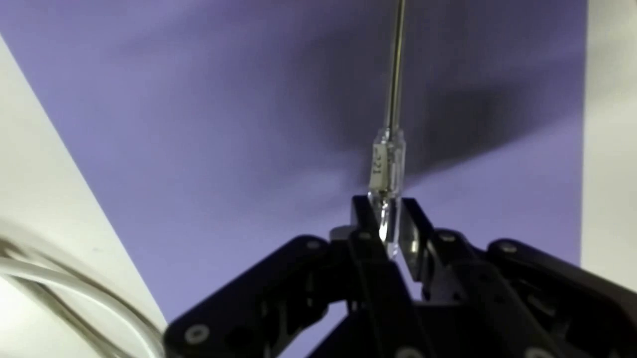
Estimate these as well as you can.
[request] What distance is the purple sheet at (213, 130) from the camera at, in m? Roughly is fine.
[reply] 0.19
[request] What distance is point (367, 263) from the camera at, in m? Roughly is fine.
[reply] 0.10
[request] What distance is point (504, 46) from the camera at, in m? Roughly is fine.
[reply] 0.17
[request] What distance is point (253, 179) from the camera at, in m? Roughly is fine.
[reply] 0.20
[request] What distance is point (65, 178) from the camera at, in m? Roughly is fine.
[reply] 0.20
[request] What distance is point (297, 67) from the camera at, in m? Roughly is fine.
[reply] 0.17
